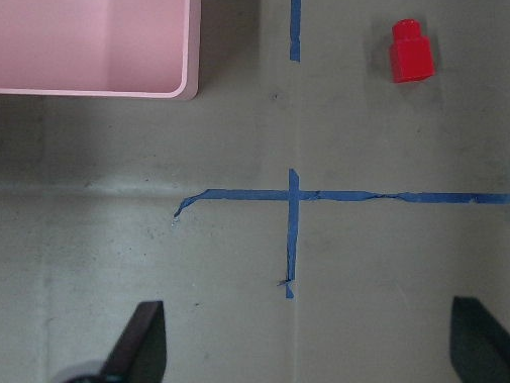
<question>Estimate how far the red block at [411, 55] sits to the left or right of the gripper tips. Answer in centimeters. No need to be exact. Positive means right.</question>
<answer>12</answer>
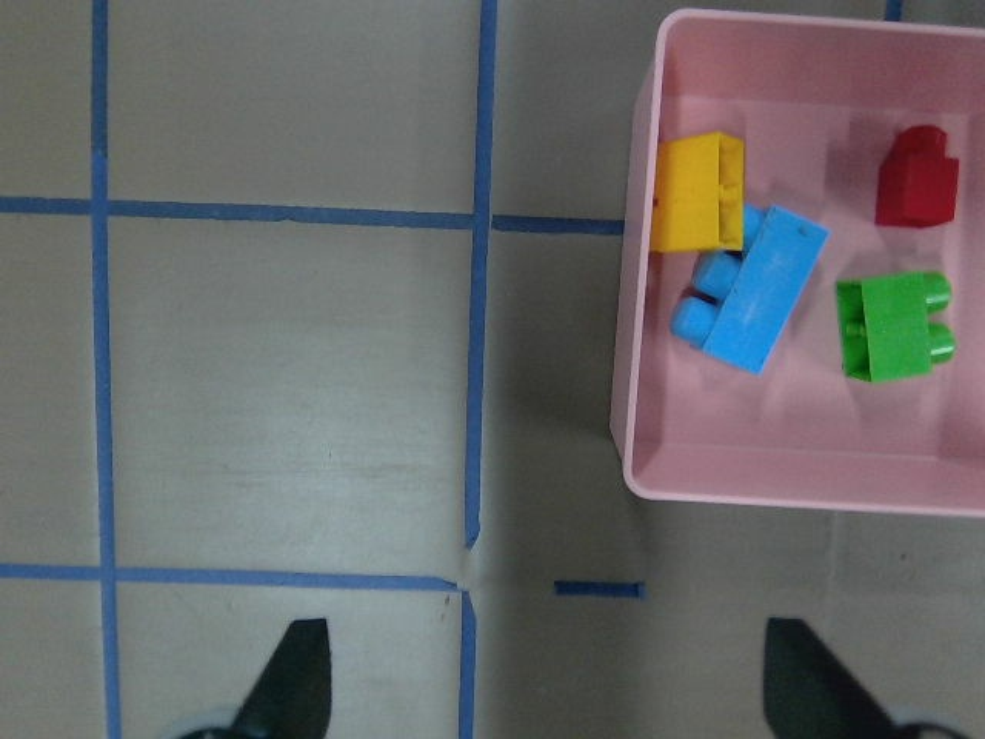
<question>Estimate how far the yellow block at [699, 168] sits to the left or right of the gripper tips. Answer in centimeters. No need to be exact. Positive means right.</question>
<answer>10</answer>
